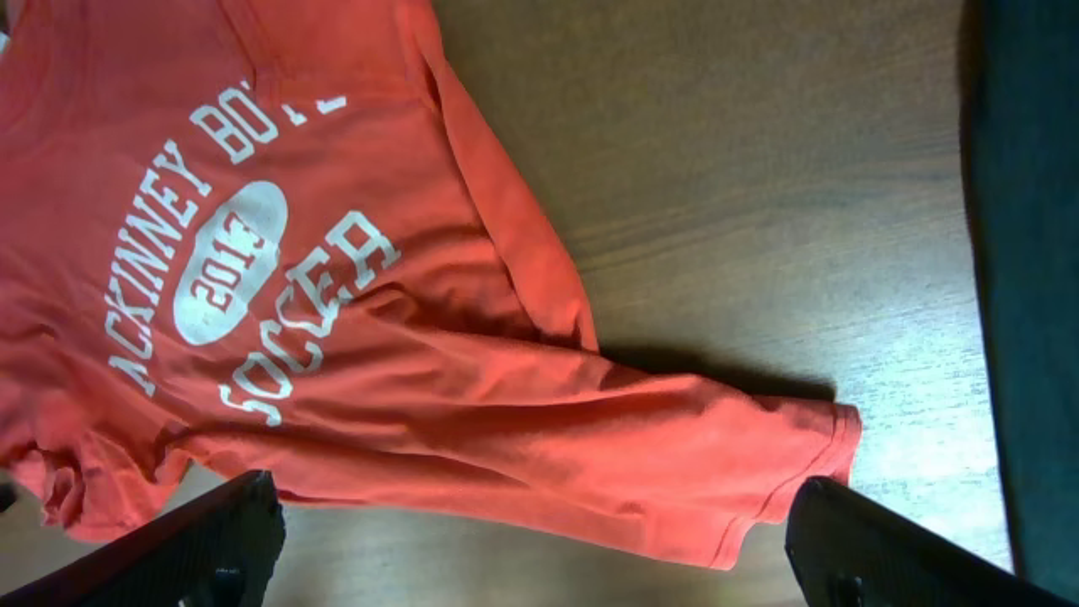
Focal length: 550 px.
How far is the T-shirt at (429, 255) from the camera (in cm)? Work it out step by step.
Real size ≈ 32.3 cm
Edges: (418, 508), (439, 33)
Size in pixels = √((439 − 418)² + (508 − 33)²) = 475 px
Depth = focal length × real size ÷ size in pixels = 550 × 32.3 ÷ 475 = 37.4 cm
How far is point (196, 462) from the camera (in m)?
0.44
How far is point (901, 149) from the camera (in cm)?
30.3
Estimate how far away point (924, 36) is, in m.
0.29
